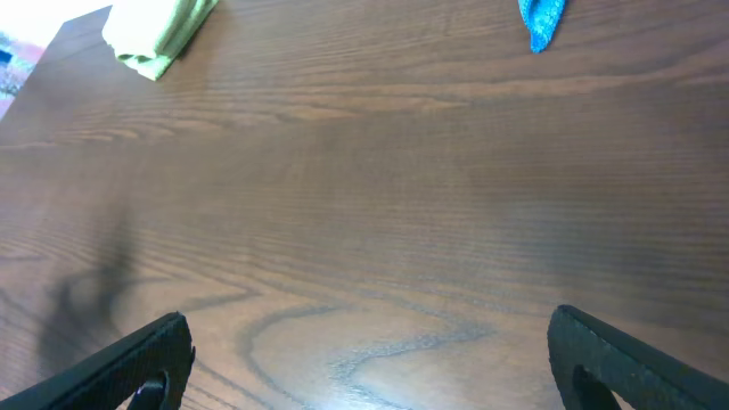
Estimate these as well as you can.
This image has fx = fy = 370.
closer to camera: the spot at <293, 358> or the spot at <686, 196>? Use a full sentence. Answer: Between the spot at <686, 196> and the spot at <293, 358>, the nearer to the camera turns out to be the spot at <686, 196>.
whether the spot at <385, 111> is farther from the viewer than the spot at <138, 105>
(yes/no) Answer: no
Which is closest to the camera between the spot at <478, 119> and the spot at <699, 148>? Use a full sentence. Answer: The nearer to the camera, of the spot at <478, 119> and the spot at <699, 148>, is the spot at <699, 148>.
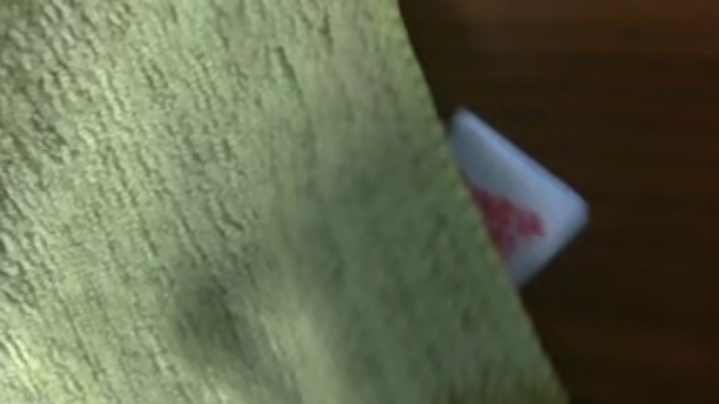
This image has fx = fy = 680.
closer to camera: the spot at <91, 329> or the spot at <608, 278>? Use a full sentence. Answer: Between the spot at <608, 278> and the spot at <91, 329>, the nearer to the camera turns out to be the spot at <608, 278>.
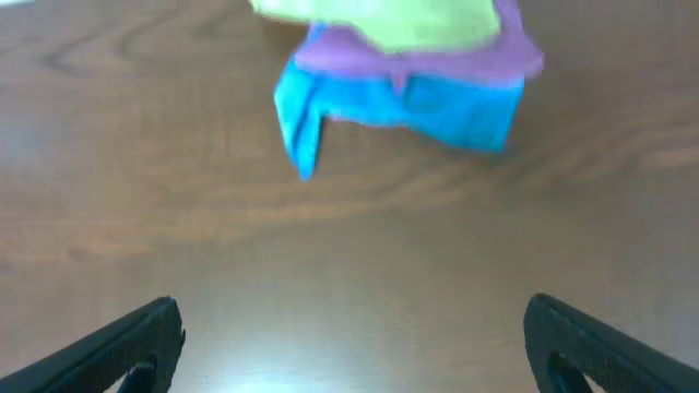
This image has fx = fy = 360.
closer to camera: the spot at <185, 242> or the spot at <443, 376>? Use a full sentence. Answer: Between the spot at <443, 376> and the spot at <185, 242>, the nearer to the camera turns out to be the spot at <443, 376>.
